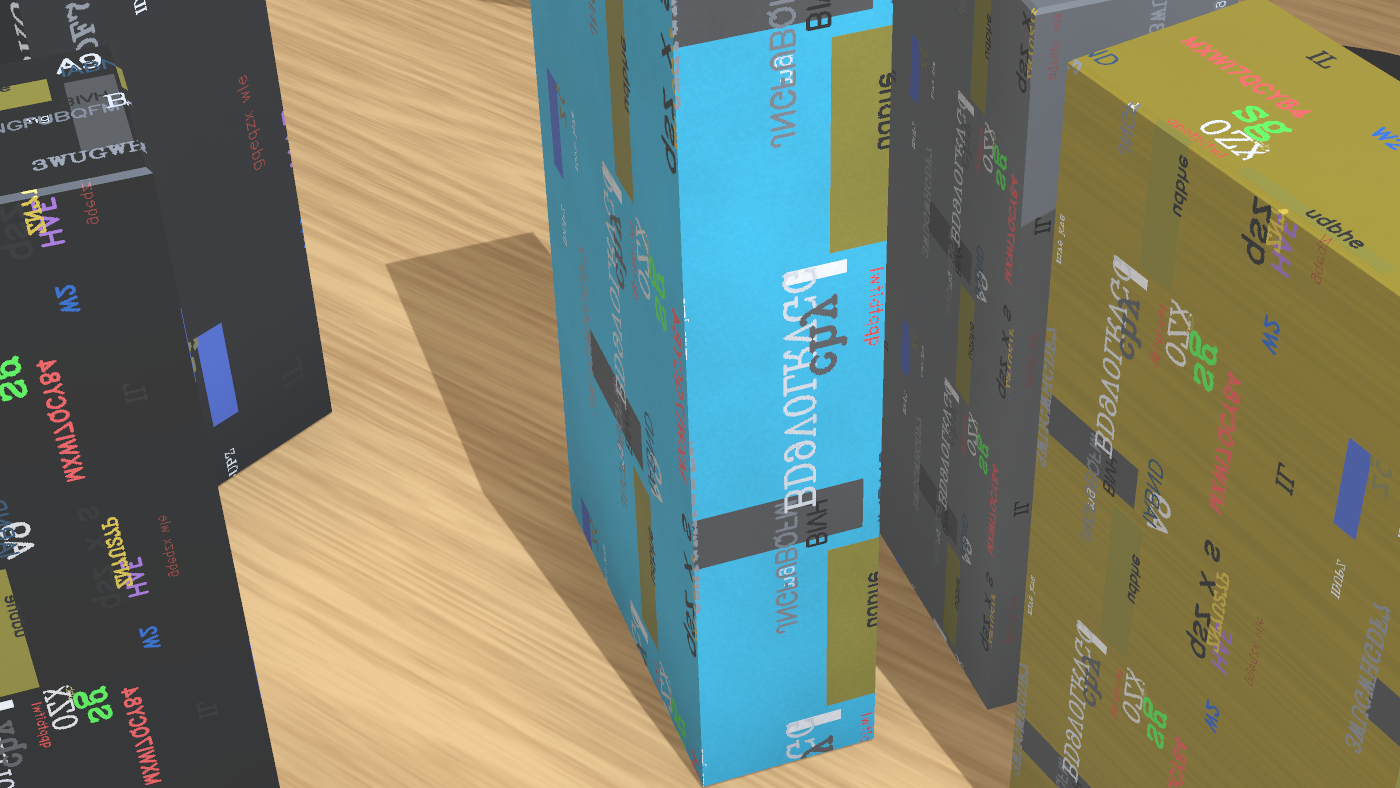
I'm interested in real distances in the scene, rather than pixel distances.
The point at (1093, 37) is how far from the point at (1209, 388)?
about 7.3 centimeters

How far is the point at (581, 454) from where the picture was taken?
about 51.4 centimeters

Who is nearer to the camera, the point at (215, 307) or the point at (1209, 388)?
the point at (1209, 388)

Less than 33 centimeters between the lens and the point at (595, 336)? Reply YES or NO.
NO

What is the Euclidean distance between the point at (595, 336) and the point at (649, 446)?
about 3.4 centimeters

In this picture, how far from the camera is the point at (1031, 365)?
about 43.2 centimeters

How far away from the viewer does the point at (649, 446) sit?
about 44.7 centimeters

